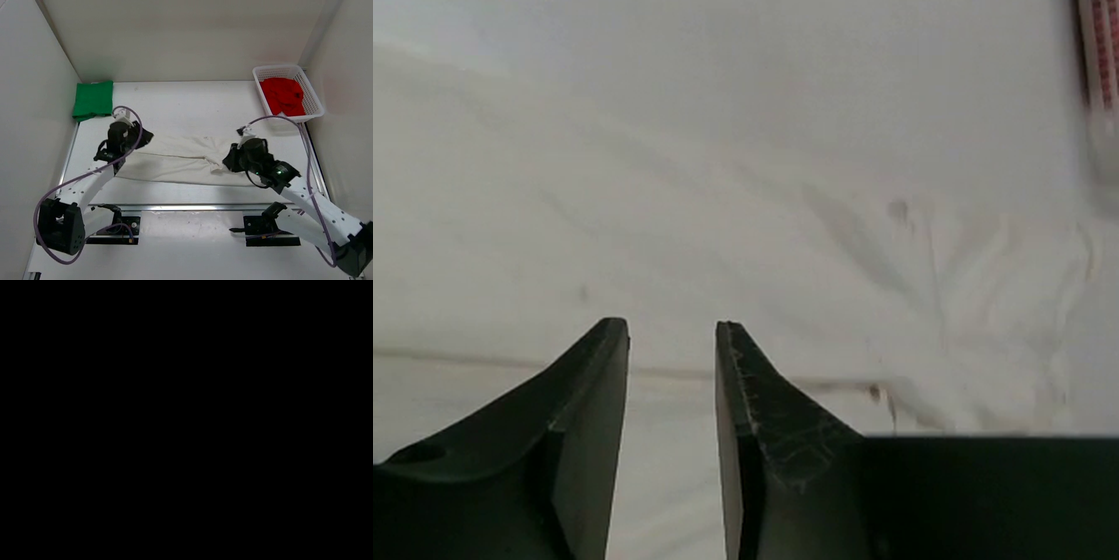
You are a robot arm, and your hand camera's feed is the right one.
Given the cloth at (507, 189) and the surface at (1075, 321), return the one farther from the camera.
The surface at (1075, 321)
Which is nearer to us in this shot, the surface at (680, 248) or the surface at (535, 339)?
The surface at (535, 339)
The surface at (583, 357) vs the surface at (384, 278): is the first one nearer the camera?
Yes
